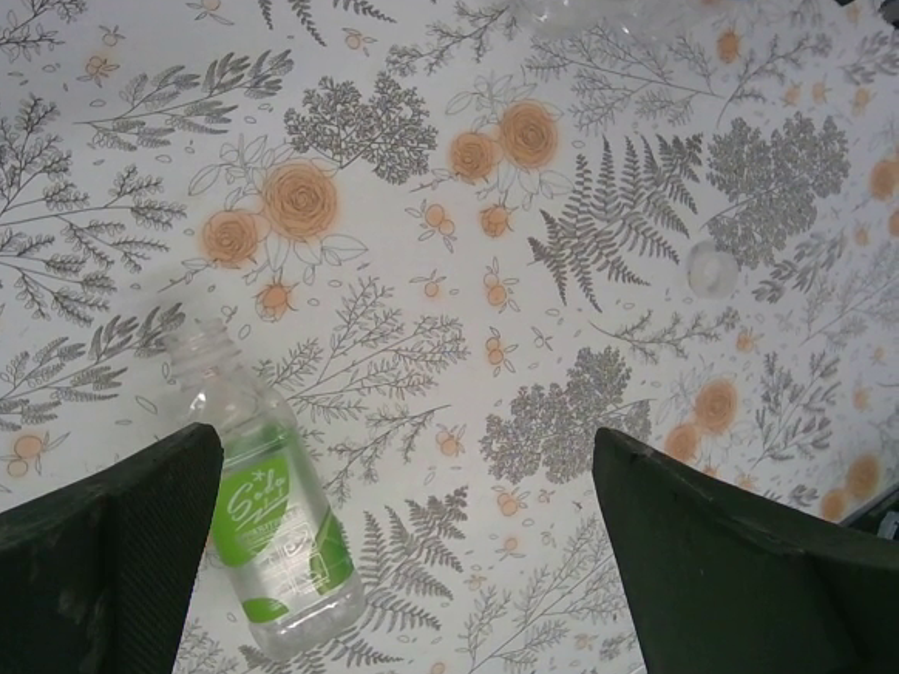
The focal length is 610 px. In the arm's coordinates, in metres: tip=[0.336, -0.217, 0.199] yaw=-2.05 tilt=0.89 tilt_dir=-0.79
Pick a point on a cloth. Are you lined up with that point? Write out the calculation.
Cloth: pixel (50, 175)
Where the gripper would land if lowered vertically: (283, 384)
Error right in the picture ~ -0.109 m
Error up in the picture ~ 0.101 m
Picture right, in the arm's axes = (cos(yaw), sin(yaw)) = (cos(-2.05), sin(-2.05)) = (-0.461, -0.887)
Picture up, in the arm's axes = (-sin(yaw), cos(yaw)) = (0.887, -0.461)
Move = error right * picture right + error up * picture up = -0.109 * (-0.461, -0.887) + 0.101 * (0.887, -0.461) = (0.140, 0.050) m
Goal = tip + move = (0.336, -0.217) + (0.140, 0.050) = (0.476, -0.167) m
Distance to move = sqrt(0.140**2 + 0.050**2) = 0.149 m
Lined up (within 0.02 m)? 0.149 >= 0.02, so no
